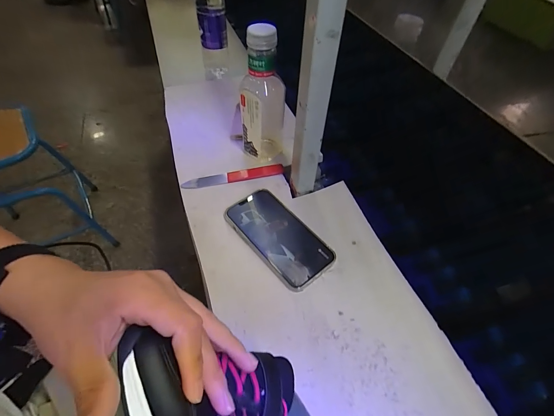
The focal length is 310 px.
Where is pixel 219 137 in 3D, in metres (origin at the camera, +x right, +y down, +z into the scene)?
(-0.107, -0.131, 0.569)

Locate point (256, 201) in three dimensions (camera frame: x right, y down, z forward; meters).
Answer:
(-0.031, -0.009, 0.467)

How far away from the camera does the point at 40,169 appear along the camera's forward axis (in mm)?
1453

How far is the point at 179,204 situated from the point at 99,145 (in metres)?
0.62

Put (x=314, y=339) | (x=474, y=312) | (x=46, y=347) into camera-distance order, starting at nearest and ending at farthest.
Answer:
(x=46, y=347) < (x=314, y=339) < (x=474, y=312)

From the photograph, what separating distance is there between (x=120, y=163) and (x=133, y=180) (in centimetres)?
14.6

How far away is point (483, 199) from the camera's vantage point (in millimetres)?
540

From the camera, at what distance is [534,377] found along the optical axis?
398mm

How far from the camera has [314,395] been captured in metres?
0.32

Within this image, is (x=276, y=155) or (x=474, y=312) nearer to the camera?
(x=474, y=312)

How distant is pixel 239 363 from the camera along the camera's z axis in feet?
0.78

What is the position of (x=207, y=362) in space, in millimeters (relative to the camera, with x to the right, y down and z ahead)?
(-47, 105, 210)

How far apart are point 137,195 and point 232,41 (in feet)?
2.90

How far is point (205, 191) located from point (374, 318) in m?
0.31

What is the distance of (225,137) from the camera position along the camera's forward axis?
1.869 ft

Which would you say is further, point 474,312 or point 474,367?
point 474,312

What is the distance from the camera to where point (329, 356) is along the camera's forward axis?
0.34 m

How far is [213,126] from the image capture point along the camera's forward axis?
1.928ft

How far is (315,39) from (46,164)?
63.50 inches

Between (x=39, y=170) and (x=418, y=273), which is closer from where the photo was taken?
(x=418, y=273)

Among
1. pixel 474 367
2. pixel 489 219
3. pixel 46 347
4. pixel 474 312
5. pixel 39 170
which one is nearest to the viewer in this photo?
pixel 46 347

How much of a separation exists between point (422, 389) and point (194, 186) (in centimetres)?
40.5

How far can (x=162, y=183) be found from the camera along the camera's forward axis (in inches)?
57.78
